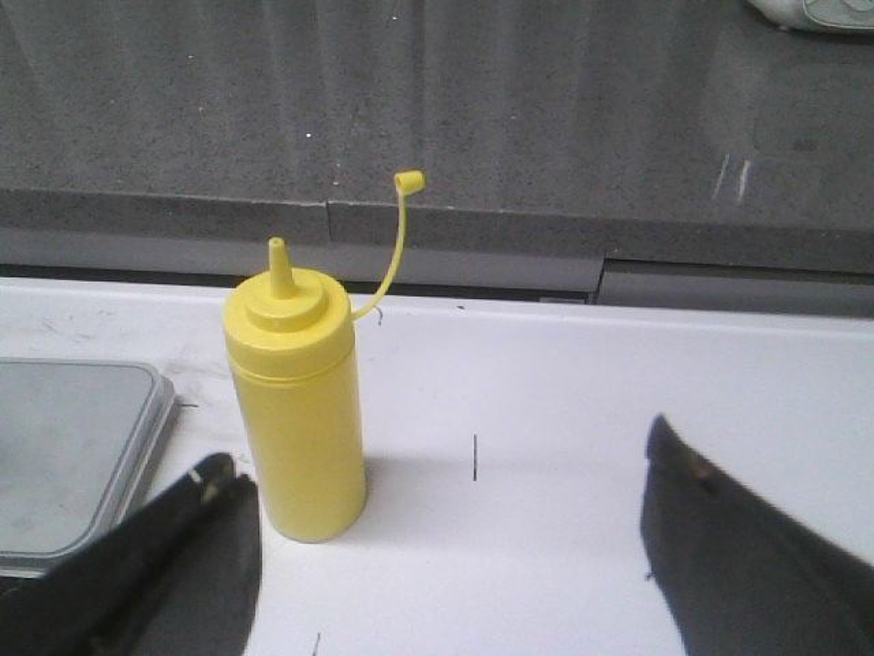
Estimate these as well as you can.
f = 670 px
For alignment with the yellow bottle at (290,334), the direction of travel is left.
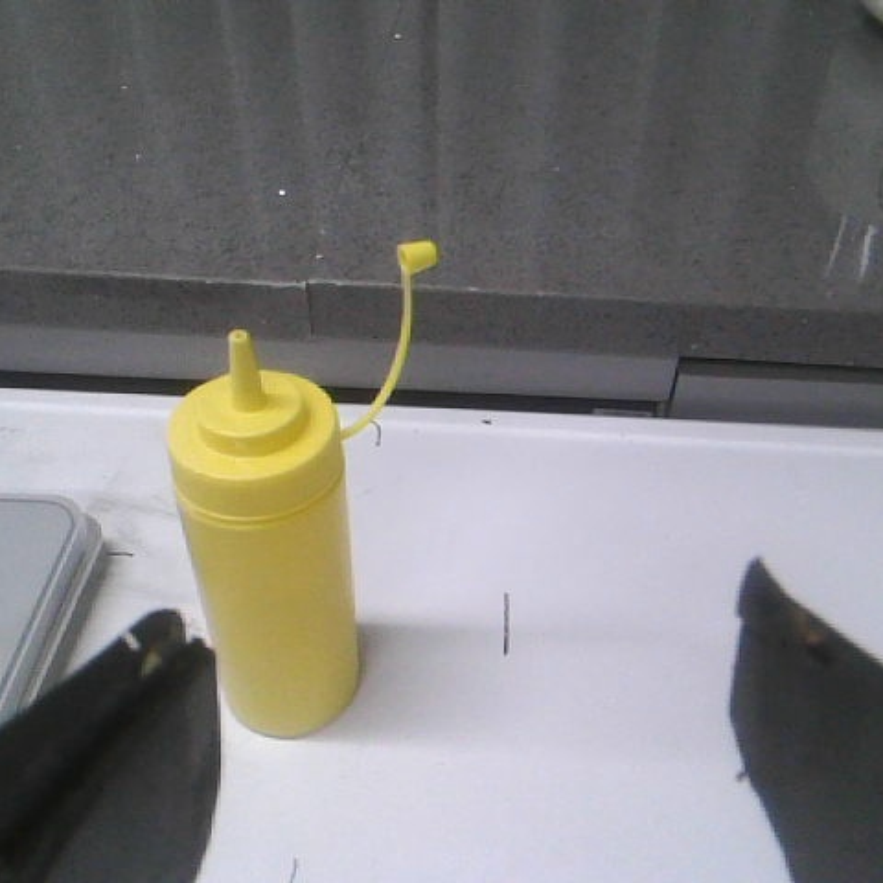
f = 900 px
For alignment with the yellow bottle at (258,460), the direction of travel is left.
